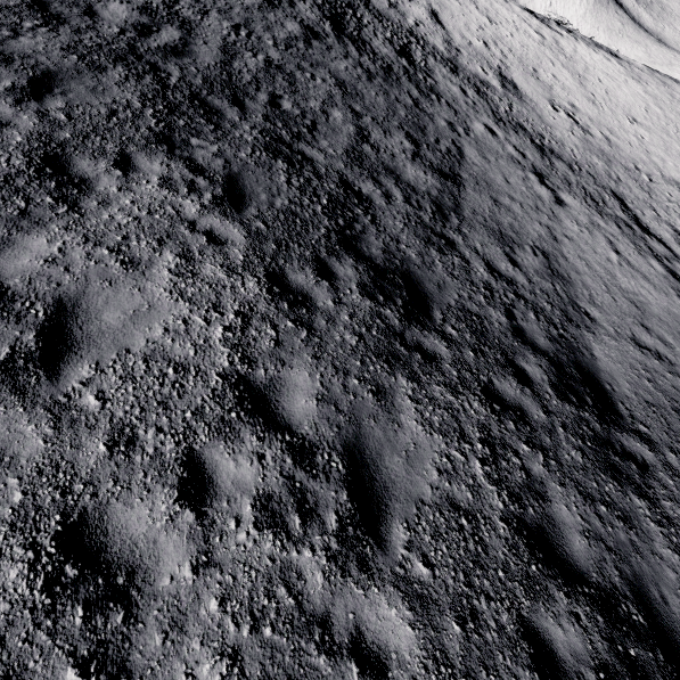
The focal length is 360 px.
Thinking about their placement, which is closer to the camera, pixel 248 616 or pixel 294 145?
pixel 248 616

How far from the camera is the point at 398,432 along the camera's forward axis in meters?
5.18

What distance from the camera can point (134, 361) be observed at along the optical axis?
174 inches

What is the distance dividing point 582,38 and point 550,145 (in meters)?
18.8

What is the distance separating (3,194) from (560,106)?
85.4 feet

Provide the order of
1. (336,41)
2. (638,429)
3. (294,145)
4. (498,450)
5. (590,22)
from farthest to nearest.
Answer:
(590,22) → (336,41) → (294,145) → (638,429) → (498,450)

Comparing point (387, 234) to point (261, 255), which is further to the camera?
point (387, 234)

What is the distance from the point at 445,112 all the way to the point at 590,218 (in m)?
7.14

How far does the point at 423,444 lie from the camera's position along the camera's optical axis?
5.19 meters

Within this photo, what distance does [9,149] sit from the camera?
5592 millimetres

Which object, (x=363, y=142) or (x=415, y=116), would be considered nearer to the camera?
(x=363, y=142)

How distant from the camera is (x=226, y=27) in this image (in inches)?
435

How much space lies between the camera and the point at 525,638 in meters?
4.08

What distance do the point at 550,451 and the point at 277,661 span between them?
190 inches

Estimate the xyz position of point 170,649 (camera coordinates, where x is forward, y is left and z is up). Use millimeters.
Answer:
(3058, 1413, -2566)

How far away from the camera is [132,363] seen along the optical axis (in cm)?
439

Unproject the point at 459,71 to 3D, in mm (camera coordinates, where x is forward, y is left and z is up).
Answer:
(18319, -6051, 13676)

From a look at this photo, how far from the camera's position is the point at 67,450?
12.0 feet

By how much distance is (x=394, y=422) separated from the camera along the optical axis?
5.27 metres

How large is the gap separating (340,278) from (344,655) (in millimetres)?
5205

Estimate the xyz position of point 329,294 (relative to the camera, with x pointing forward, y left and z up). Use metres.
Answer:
(6.34, 0.19, 0.80)

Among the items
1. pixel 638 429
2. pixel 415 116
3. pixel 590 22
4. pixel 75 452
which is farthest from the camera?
pixel 590 22

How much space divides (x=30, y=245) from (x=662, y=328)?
1427 cm
